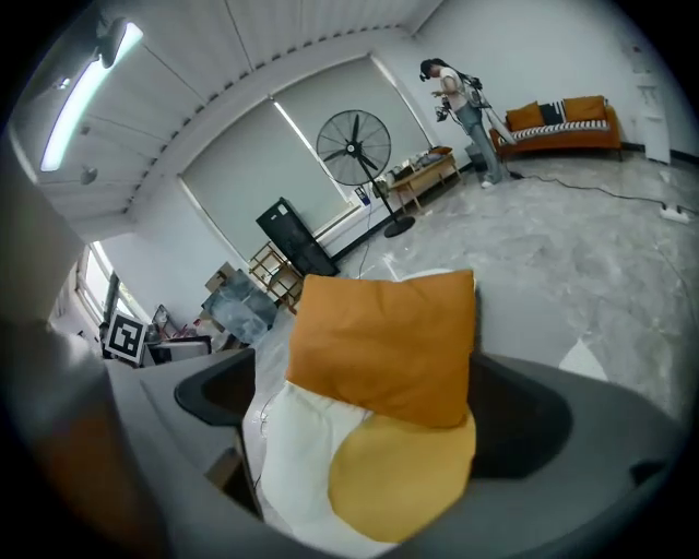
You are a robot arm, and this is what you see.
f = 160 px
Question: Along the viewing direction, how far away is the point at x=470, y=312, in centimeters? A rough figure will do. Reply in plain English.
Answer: The z-distance from the camera to the point at x=470, y=312 is 31 cm.

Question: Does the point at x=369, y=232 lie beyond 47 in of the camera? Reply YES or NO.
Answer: YES

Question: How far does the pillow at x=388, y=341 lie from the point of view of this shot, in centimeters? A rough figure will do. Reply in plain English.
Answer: The pillow at x=388, y=341 is at a depth of 34 cm.

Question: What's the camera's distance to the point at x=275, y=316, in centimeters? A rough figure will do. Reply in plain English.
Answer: The camera sees the point at x=275, y=316 at a depth of 216 cm.

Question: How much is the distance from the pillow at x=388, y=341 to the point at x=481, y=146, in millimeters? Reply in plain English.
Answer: The distance of the pillow at x=388, y=341 from the point at x=481, y=146 is about 2141 mm.

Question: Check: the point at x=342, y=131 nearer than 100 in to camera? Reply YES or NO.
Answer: YES

